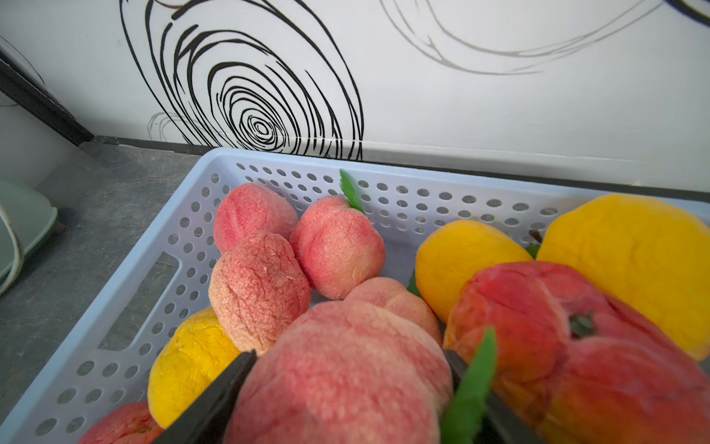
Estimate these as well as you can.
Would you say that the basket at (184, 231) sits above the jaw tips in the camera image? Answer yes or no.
yes
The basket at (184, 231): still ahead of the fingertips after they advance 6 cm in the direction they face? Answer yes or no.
yes
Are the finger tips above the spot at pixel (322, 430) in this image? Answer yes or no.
yes
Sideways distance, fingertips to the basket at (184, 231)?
5.2 in to the left
